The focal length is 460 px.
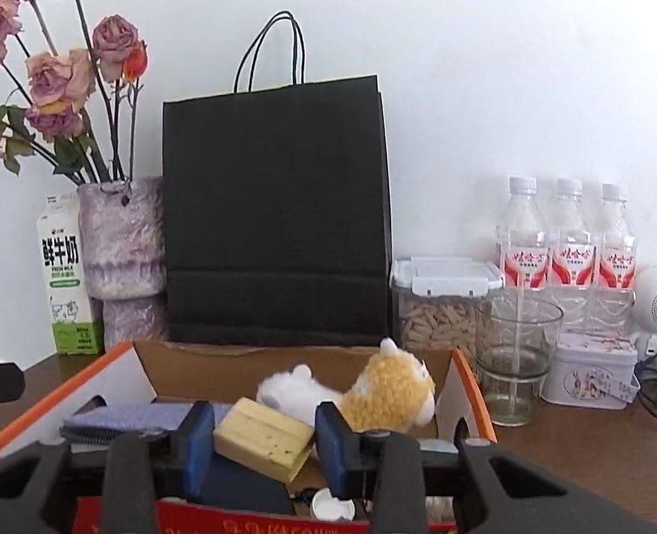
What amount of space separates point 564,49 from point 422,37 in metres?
0.186

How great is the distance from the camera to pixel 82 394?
0.343 m

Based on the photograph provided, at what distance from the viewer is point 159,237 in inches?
21.23

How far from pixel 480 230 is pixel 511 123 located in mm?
140

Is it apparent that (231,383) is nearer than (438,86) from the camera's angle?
Yes

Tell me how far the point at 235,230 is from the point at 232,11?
316 mm

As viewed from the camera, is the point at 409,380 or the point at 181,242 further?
the point at 181,242

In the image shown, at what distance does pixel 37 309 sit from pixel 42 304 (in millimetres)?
18

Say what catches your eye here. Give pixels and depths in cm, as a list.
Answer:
- open cardboard box (239, 370): 43.2 cm
- speckled yellow sponge block (264, 438): 13.2 cm

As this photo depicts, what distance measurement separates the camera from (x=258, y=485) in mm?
273

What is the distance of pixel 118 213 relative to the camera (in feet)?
1.650

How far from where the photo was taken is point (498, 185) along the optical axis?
531 millimetres

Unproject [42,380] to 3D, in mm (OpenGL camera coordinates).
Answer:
(-367, -144, -496)

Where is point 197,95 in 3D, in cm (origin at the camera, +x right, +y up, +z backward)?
(-17.0, 23.7, -57.5)

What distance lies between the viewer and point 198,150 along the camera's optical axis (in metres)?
0.486

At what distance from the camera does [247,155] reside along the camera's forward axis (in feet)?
1.563

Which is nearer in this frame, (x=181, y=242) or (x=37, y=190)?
(x=181, y=242)

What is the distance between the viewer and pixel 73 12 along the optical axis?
58.4 cm
